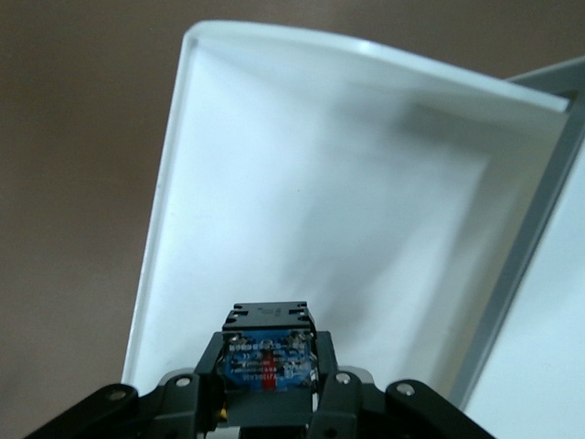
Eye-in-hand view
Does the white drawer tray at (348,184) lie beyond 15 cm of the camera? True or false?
true
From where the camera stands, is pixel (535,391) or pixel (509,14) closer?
pixel (535,391)
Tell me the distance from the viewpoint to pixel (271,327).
13.3 cm
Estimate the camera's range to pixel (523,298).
16.4 cm
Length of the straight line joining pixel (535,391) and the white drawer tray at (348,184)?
15.2 cm
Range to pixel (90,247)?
41.3 cm
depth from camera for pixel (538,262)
16.0 cm
